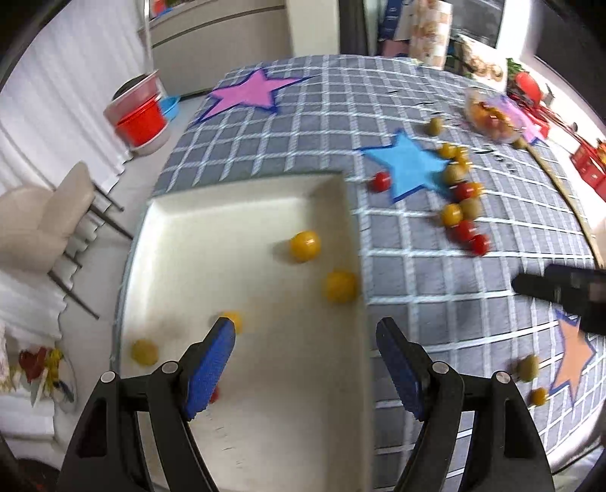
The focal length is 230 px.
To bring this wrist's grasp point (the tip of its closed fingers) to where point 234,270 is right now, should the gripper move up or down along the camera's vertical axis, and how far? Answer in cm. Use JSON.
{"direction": "up", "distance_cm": 2.4}

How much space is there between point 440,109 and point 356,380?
425 millimetres

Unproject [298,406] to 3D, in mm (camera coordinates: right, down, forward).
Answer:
(-5, 114, 153)

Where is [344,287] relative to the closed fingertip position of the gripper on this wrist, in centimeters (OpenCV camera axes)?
(2.9, -1.3, 3.7)

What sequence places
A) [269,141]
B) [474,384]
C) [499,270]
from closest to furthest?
[474,384] < [499,270] < [269,141]

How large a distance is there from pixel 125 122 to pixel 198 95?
2.772 ft

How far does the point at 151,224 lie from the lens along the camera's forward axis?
21.7 centimetres

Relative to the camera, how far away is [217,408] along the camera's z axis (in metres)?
0.15

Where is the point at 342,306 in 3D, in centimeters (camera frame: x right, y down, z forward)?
(3.0, 3.9, 18.3)

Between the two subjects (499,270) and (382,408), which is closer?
(382,408)

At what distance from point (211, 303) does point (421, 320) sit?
0.596 ft

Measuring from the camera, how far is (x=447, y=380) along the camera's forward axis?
2.35 inches

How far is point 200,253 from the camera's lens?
0.704 ft

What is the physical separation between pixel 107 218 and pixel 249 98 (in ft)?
2.46

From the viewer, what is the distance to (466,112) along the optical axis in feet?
0.89

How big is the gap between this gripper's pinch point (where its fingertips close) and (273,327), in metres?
0.06

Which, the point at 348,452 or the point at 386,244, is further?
the point at 386,244

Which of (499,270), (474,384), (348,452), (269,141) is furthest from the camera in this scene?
(269,141)

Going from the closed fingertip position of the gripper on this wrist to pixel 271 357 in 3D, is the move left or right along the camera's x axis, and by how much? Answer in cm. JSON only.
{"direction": "left", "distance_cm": 2.6}

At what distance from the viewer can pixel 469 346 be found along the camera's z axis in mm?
159

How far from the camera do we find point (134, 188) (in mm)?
1099

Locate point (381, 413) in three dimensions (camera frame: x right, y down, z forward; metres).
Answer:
(0.060, 0.123, 0.147)

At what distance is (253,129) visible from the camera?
0.963ft

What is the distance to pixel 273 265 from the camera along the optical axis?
0.666 ft

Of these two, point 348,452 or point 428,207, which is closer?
point 348,452

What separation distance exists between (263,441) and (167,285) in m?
0.17

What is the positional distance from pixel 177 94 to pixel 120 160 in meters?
0.81
